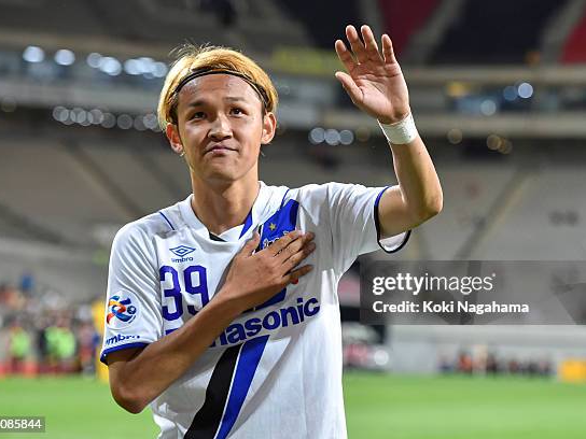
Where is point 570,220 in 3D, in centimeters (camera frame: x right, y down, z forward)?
(754, 1, 2494)

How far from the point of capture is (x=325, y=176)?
24884mm

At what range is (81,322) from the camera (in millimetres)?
20743

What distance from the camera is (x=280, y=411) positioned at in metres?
2.20

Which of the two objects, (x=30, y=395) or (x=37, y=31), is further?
(x=37, y=31)

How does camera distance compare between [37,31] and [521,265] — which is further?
[37,31]

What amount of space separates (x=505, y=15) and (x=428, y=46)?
2.45 m

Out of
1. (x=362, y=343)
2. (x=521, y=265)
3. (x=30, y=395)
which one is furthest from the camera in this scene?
(x=362, y=343)

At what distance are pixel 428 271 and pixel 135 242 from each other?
123 inches

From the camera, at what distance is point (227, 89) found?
226 cm

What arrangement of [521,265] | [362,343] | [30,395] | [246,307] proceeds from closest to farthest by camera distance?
1. [246,307]
2. [521,265]
3. [30,395]
4. [362,343]

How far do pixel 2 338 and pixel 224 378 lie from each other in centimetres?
1894

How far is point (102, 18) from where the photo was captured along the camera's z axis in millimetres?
26859

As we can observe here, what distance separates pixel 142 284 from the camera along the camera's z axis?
2.31m

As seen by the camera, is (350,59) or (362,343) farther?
(362,343)

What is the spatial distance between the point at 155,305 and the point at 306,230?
422mm

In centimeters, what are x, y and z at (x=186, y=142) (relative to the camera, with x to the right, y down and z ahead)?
(-26, -19, 228)

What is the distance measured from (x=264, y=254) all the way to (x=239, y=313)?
0.51 ft

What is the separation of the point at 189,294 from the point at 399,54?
20854 mm

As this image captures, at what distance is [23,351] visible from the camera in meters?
19.5

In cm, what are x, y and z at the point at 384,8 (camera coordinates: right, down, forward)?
(261, -606, 2631)

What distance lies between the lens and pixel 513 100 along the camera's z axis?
30.6 metres

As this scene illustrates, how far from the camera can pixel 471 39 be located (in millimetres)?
28362
